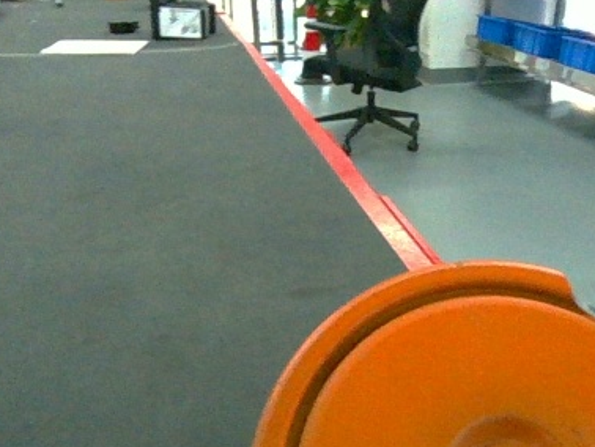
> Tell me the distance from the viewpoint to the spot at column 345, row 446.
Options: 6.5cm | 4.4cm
6.5cm
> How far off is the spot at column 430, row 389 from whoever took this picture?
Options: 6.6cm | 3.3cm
6.6cm
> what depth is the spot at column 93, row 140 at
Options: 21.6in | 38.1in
38.1in
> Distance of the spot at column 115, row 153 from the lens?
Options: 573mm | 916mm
916mm
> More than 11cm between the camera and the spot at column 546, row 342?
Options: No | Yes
No
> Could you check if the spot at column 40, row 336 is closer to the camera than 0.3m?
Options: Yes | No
No
